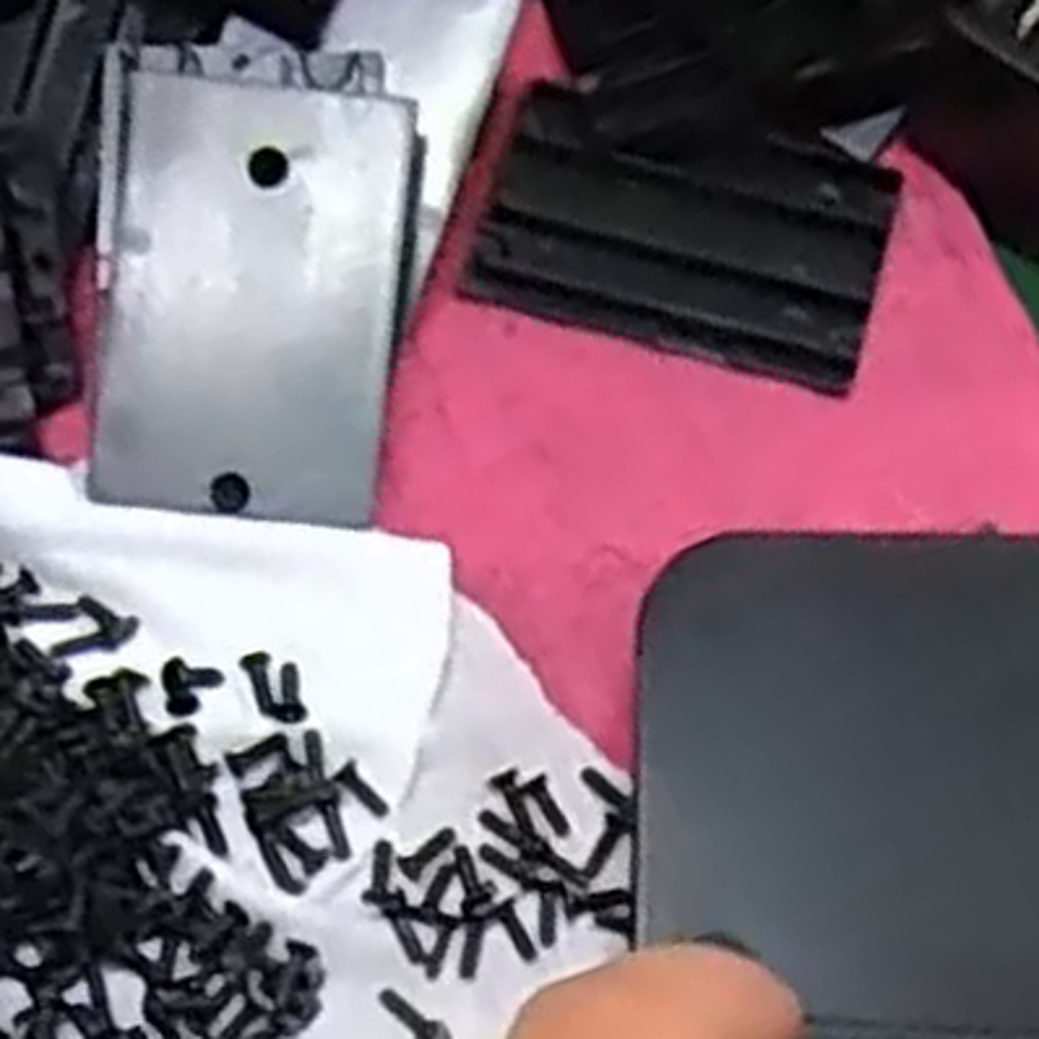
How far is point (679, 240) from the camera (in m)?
0.275
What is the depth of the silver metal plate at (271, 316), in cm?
26.0
